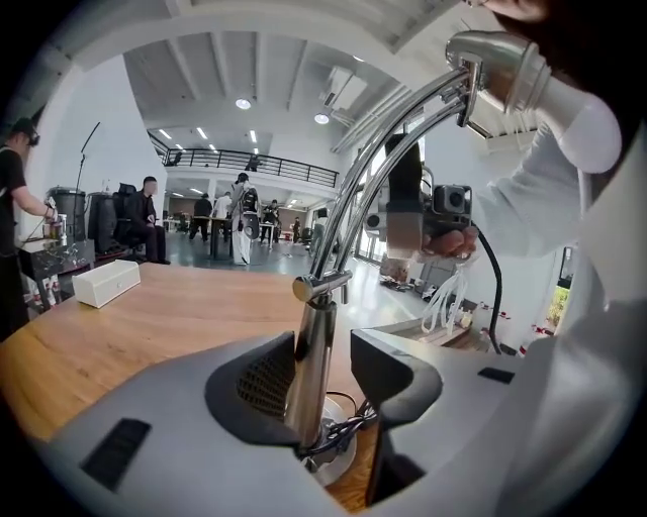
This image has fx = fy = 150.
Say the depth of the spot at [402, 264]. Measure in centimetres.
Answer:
305.2 centimetres
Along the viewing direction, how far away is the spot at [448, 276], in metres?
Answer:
2.011 metres
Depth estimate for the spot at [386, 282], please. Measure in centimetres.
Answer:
297.4 centimetres
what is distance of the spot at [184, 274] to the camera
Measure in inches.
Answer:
23.8 inches
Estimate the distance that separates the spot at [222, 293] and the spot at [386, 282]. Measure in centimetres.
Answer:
298.8 centimetres
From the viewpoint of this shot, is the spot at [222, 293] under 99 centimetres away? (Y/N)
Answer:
Y
